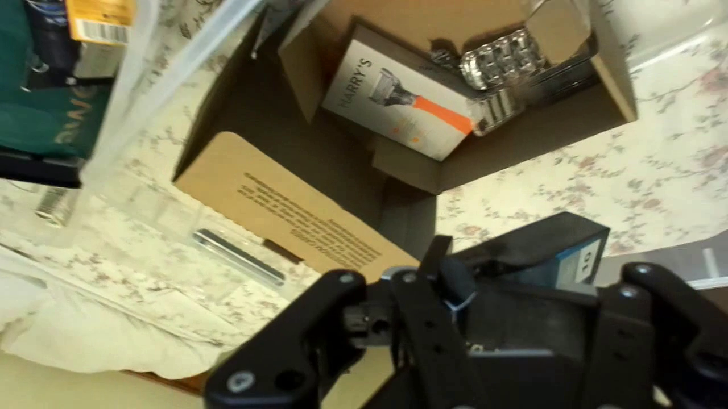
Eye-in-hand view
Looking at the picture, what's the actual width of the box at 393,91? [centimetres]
11.7
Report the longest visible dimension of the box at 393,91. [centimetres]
18.7
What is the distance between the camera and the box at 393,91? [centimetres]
52.1
